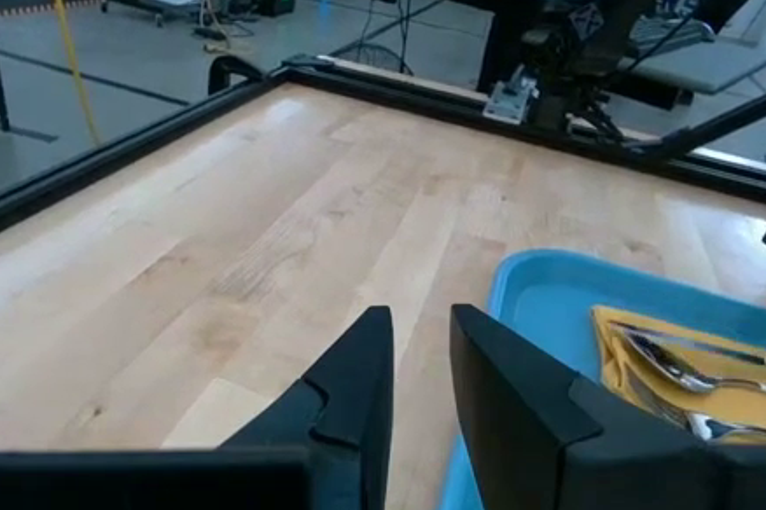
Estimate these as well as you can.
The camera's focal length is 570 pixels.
> Q: lateral offset of the yellow napkin at column 733, row 404 from the end effector's fingertips.
8.9 inches right
> How far is the yellow napkin at column 733, row 404 beyond where the jaws currently end, along the gripper axis?
roughly 8.0 inches
> In the gripper frame, how far must I translate up or down so I'm aligned with the yellow napkin at column 733, row 404?
6.9 inches down
